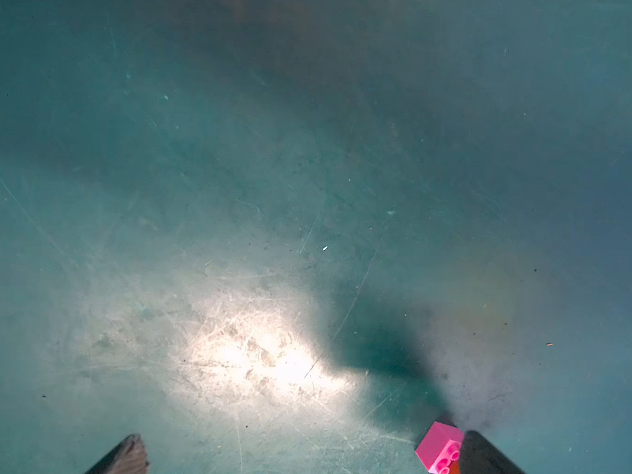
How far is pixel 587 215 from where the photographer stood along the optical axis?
0.779ft

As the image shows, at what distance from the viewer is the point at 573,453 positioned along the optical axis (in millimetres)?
344

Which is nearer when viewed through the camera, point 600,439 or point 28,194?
point 28,194

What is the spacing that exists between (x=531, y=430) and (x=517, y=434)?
0.055ft

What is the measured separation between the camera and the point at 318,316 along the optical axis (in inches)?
7.70

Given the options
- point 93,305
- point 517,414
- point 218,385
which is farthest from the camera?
point 517,414

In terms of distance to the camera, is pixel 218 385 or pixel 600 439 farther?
pixel 600 439

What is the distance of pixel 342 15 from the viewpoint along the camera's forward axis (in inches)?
5.90

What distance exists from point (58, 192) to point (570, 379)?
0.415 metres

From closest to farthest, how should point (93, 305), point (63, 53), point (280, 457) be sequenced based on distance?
point (63, 53) → point (93, 305) → point (280, 457)

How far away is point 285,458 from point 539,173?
0.839 ft

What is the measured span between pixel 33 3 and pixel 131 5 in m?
0.034

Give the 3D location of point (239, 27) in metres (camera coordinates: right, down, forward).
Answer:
(-0.034, -0.086, 0.139)

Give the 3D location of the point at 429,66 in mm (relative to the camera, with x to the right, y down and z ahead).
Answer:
(59, -83, 169)

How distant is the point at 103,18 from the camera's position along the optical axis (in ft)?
0.407

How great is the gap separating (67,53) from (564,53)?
25.5 centimetres

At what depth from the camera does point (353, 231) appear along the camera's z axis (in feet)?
0.608

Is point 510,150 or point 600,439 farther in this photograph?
point 600,439

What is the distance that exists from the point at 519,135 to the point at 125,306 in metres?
0.246

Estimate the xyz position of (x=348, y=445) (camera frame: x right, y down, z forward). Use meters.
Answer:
(0.025, 0.151, 0.239)

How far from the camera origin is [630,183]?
240 mm

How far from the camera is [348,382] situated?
0.220m

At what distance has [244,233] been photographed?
0.547ft
